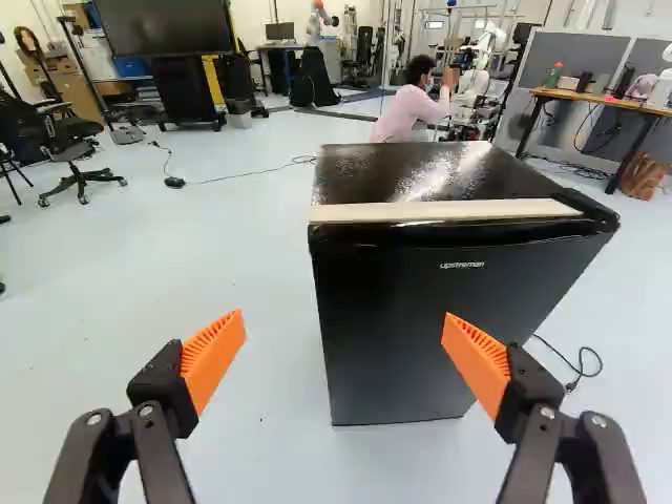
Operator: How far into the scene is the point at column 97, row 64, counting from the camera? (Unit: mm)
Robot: 3458
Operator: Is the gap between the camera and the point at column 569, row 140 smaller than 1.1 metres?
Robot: no
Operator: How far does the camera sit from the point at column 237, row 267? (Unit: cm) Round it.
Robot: 146
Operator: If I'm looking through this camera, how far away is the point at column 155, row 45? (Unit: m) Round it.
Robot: 2.80
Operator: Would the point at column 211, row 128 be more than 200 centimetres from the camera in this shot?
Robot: yes
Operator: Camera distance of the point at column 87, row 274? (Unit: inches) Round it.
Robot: 55
